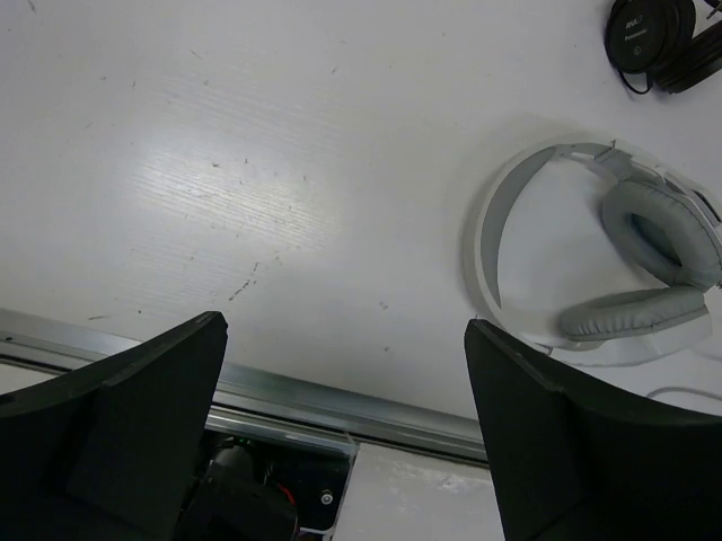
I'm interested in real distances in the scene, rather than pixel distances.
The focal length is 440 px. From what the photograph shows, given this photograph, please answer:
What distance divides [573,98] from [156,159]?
1.243 feet

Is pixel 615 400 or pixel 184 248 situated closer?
pixel 615 400

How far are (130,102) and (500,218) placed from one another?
0.333m

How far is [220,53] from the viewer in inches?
14.35

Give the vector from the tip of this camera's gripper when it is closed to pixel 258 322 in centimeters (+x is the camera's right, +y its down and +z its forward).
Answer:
(-8.3, 2.5, 23.6)

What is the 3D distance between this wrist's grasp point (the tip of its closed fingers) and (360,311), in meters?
0.249

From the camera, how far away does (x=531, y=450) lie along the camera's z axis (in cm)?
8.9

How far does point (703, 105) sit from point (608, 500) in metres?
0.517

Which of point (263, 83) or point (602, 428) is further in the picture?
point (263, 83)

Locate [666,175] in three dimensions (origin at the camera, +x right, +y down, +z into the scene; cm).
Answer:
(24.5, -8.0, 35.2)

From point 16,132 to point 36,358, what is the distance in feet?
0.607

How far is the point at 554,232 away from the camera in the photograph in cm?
42.0

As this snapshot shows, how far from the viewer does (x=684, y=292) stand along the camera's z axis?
357 mm

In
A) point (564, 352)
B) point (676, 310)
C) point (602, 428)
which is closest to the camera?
point (602, 428)

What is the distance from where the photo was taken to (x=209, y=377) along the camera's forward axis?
5.32 inches

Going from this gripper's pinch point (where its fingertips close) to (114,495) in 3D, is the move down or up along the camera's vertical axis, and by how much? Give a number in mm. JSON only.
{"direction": "down", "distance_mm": 26}

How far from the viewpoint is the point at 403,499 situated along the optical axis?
16.20 inches

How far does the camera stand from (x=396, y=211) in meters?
0.396

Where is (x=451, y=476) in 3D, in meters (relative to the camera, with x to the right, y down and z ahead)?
(0.086, 0.191, 0.417)

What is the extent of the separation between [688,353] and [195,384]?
1.658ft

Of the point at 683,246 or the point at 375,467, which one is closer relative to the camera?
the point at 683,246

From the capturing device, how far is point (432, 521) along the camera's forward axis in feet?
1.369

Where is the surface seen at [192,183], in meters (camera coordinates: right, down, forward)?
(-0.141, -0.077, 0.369)

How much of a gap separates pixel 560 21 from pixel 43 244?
0.492 metres

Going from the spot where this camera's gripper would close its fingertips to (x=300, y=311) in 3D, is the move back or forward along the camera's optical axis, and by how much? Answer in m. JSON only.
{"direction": "forward", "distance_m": 0.240}

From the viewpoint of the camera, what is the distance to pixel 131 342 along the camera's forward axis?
37.1 centimetres

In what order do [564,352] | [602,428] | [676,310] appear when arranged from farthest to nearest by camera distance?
[564,352], [676,310], [602,428]
